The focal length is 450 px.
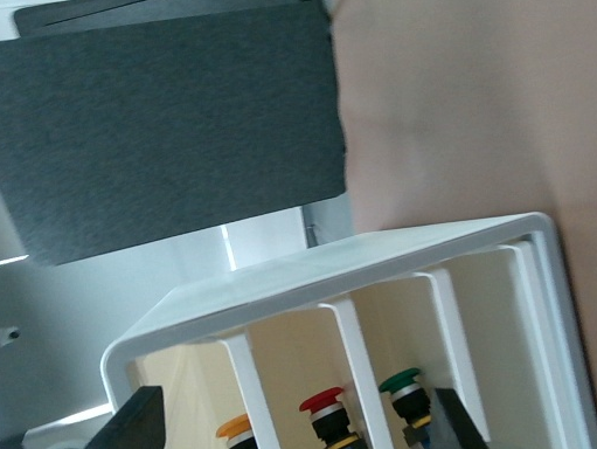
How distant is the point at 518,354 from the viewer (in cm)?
33.2

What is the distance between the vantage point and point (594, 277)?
0.907 ft

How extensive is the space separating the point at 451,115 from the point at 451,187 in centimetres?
6.8

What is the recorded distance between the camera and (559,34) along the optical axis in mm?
263

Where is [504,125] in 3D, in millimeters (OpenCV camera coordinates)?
(154, -74, 331)

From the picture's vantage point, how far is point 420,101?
1.459ft

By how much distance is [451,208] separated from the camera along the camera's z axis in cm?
43.2

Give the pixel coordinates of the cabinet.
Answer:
[334,266]

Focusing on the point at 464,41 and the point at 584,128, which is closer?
the point at 584,128

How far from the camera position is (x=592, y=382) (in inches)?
11.65

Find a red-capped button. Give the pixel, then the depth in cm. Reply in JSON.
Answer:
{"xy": [323, 406], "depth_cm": 35.0}

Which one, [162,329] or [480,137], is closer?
[162,329]

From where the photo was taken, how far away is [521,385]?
33.6cm

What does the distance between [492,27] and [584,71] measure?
9.0 centimetres

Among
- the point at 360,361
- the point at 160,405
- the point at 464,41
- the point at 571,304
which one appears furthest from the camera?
the point at 464,41

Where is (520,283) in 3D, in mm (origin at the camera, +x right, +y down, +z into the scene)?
(158, 42, 310)

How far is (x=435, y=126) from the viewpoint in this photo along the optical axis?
16.84 inches

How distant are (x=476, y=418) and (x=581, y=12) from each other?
9.97 inches

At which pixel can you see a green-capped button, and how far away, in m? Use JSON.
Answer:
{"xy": [401, 382], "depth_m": 0.361}

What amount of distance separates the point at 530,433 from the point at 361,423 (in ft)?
0.480
